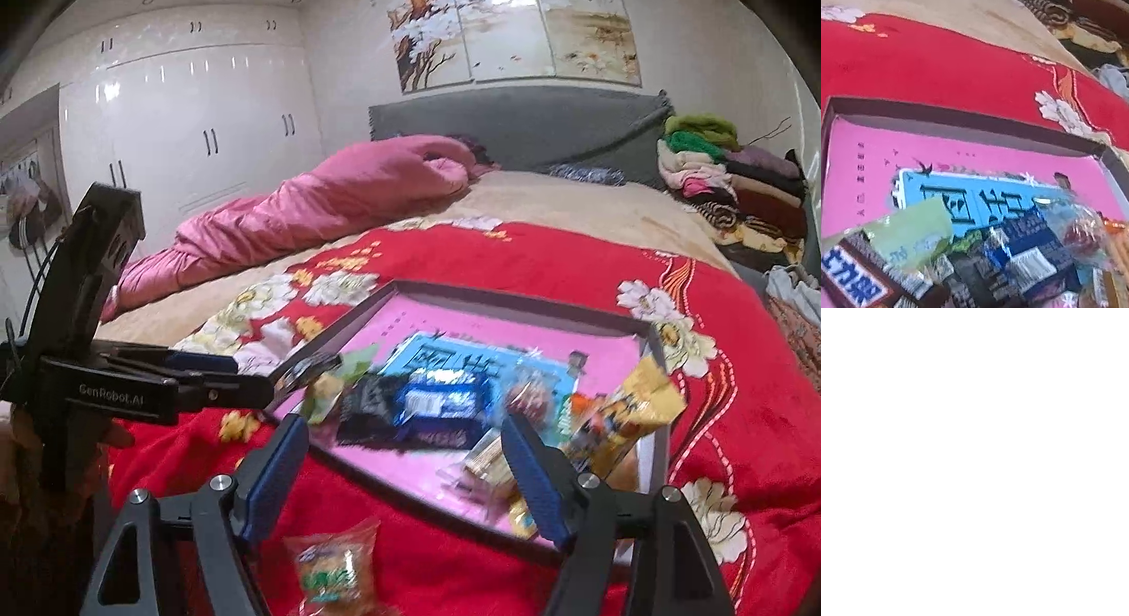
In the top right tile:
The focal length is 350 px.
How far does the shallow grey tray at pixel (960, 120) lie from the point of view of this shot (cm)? It's roughly 33.2 cm from the lens.
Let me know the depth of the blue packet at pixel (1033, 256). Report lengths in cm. 21.8 cm, roughly.
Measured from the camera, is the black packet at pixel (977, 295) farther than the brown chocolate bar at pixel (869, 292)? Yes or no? Yes
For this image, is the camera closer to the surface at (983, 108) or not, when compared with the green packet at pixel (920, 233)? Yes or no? No
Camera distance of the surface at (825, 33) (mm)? About 451 mm.
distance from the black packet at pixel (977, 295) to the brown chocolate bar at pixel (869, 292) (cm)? 6.3 cm
